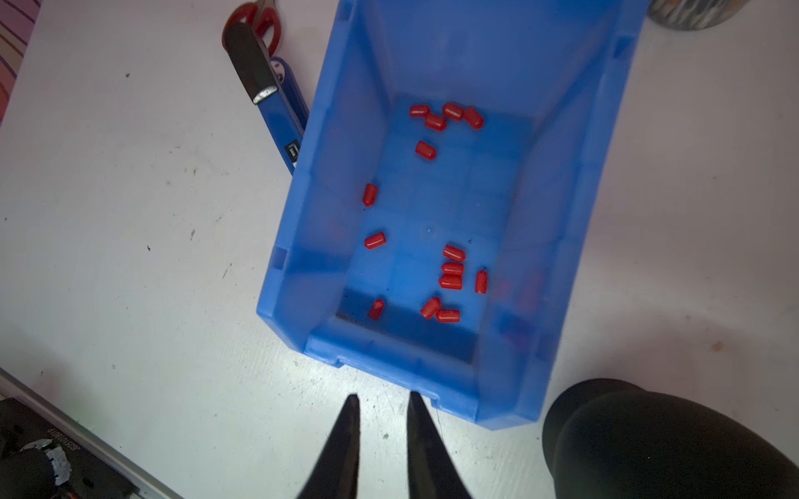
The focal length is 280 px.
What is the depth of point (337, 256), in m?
0.23
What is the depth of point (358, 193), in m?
0.24
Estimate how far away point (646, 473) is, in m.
0.14
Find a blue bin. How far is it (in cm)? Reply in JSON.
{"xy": [531, 61], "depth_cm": 19.6}
